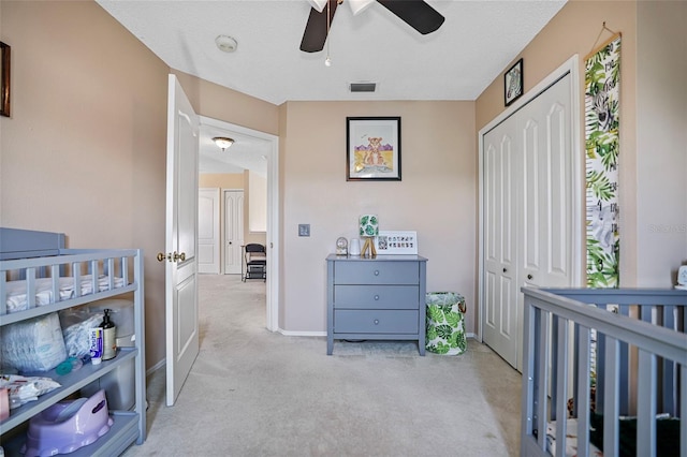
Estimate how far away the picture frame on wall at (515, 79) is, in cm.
209.8
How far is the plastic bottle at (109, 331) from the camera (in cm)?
132.7
